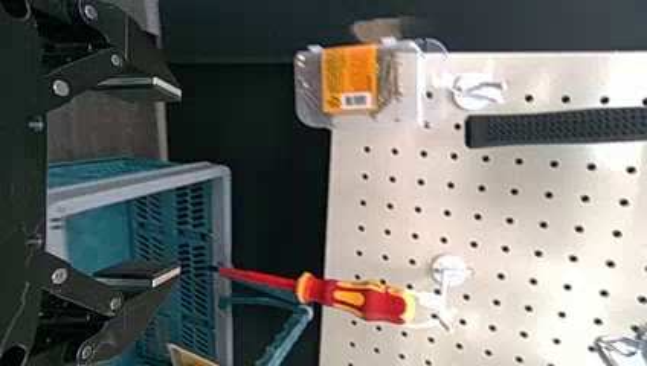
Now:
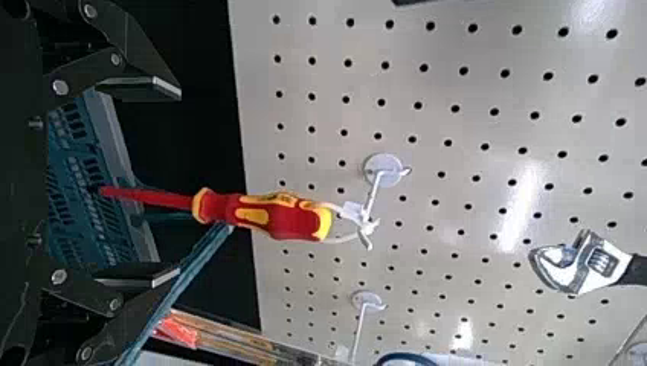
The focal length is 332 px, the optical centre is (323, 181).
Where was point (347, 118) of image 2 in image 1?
[418, 224]
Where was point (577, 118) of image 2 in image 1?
[617, 233]
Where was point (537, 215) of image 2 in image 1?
[597, 321]
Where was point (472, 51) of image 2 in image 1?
[520, 178]
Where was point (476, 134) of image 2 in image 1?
[530, 243]
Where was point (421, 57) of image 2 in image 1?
[480, 180]
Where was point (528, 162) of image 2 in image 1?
[580, 269]
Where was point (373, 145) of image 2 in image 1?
[439, 248]
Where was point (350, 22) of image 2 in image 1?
[423, 153]
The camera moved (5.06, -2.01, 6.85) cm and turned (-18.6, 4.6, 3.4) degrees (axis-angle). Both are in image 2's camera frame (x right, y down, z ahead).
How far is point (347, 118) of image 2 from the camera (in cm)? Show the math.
In image 1: (418, 224)
Lens distortion: small
With the camera's turn undone = (418, 224) rotated by (18.6, -4.6, -3.4) degrees = (390, 110)
Parallax in x = 390 - 347 = 43 px
Pixels from centre = 390 - 323 = 67 px
Depth = (focal length * move right - pixels from centre * move ahead) / parallax = (332 * 5.06 - 67 * 6.85) / 43 = (1679.92 - 458.95) / 43 = 1220.97 / 43 = 28.4 cm
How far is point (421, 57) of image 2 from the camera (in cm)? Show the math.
In image 1: (480, 180)
Lens distortion: small
With the camera's turn undone = (480, 180) rotated by (18.6, -4.6, -3.4) degrees = (453, 61)
Parallax in x = 453 - 421 = 32 px
Pixels from centre = 453 - 323 = 130 px
Depth = (focal length * move right - pixels from centre * move ahead) / parallax = (332 * 5.06 - 130 * 6.85) / 32 = (1679.92 - 890.5) / 32 = 789.42 / 32 = 24.7 cm
